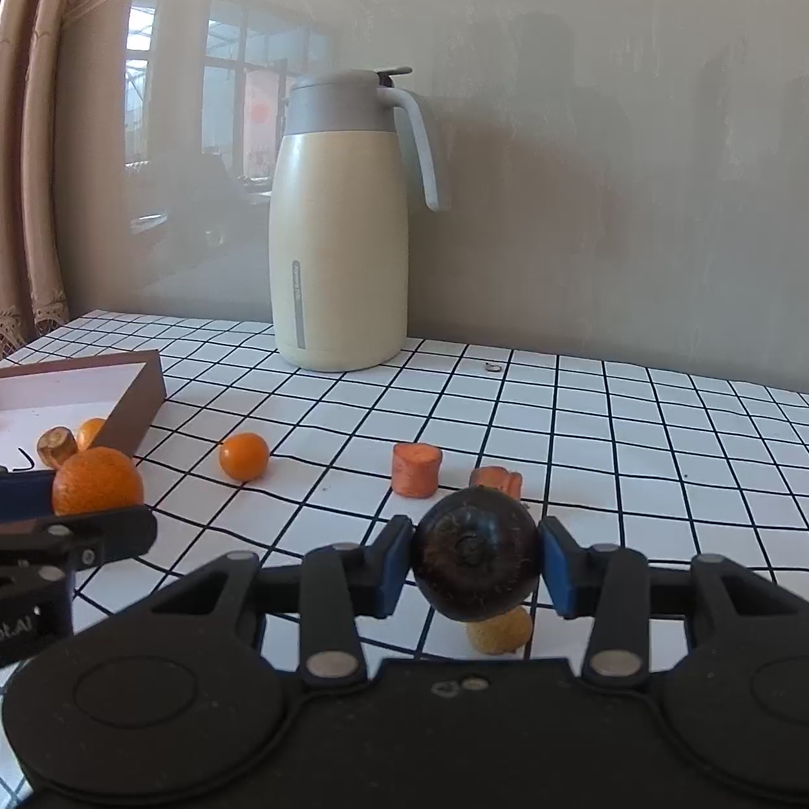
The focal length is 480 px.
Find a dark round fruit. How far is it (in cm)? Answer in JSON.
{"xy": [476, 564], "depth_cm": 12.6}
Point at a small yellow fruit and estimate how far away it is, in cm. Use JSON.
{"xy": [499, 630], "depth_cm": 18.7}
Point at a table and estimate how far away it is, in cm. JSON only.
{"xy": [714, 465], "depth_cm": 33.6}
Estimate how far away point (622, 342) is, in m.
0.503
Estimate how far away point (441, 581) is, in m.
0.127
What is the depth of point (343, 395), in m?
0.398
